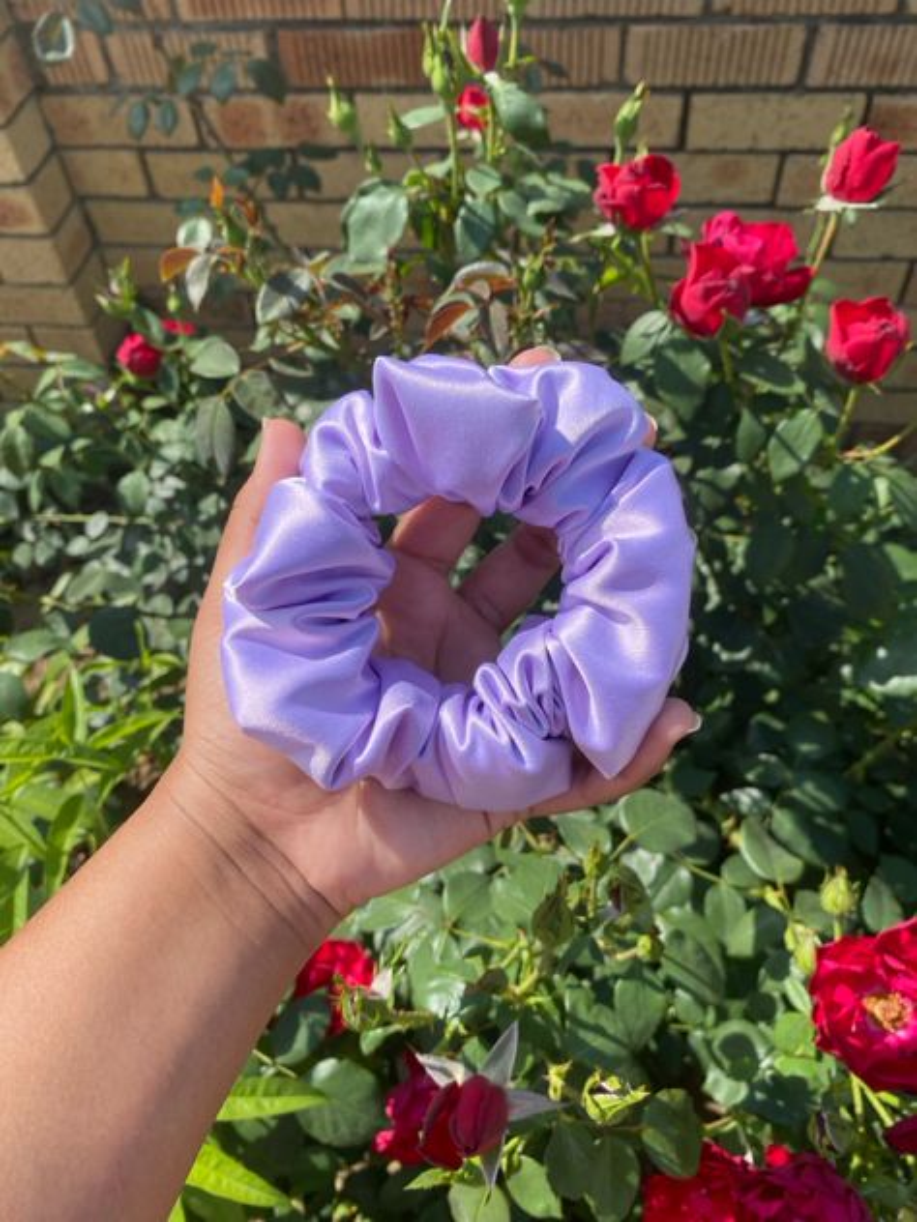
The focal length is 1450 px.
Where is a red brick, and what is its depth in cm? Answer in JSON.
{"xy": [714, 55], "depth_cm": 173.2}
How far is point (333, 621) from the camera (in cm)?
109.6
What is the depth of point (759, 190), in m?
1.862
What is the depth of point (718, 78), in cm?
175.5
